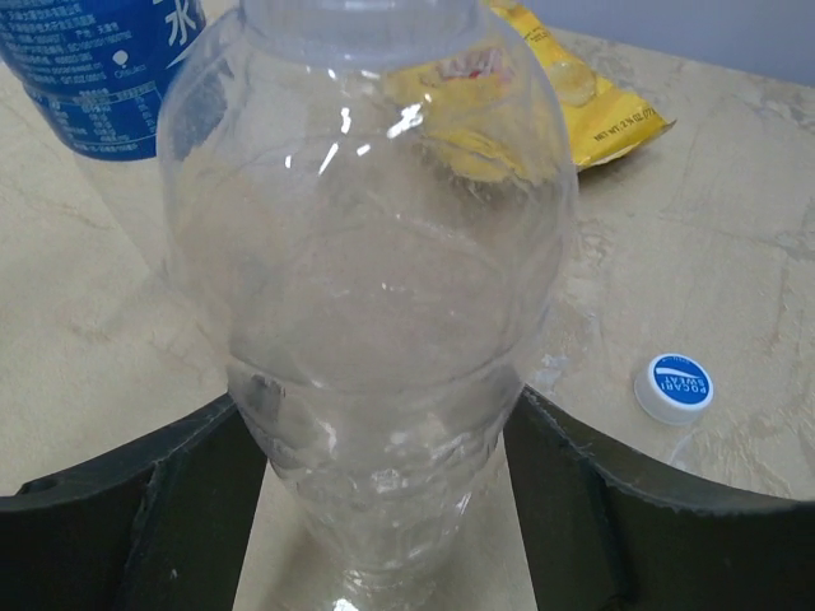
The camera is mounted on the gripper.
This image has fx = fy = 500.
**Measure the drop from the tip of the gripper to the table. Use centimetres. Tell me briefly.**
The tool tip's height over the table is 7.2 centimetres.

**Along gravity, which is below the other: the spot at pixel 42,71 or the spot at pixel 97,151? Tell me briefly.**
The one that's lower is the spot at pixel 97,151.

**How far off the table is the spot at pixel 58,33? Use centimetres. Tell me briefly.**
The spot at pixel 58,33 is 13.8 centimetres above the table.

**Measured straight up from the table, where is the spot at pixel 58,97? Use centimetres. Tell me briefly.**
The spot at pixel 58,97 is 11.9 centimetres above the table.

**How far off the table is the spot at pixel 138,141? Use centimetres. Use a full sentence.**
Measured up from the table, the spot at pixel 138,141 is at 10.2 centimetres.

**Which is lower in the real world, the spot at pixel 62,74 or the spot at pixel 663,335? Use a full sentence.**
Of the spot at pixel 62,74 and the spot at pixel 663,335, the spot at pixel 663,335 is lower.

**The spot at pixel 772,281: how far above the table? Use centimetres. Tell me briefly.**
The spot at pixel 772,281 is 0.0 centimetres above the table.

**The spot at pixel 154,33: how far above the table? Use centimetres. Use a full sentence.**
Relative to the table, the height of the spot at pixel 154,33 is 13.3 centimetres.

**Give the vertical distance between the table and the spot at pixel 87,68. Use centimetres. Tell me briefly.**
The spot at pixel 87,68 is 12.8 centimetres above the table.

